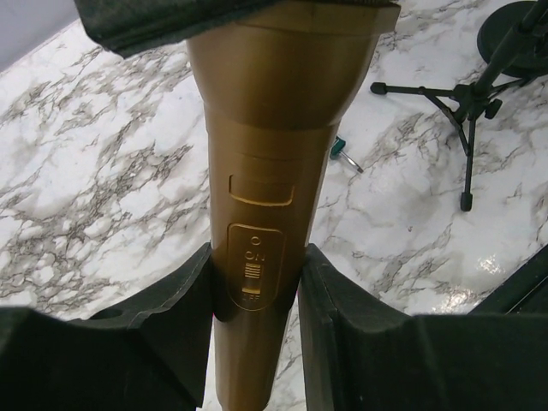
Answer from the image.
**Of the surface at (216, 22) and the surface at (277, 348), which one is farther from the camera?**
the surface at (277, 348)

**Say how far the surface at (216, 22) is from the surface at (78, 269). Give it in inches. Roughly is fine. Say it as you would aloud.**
eighteen inches

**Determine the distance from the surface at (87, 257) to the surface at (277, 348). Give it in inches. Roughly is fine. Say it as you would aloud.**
fifteen inches

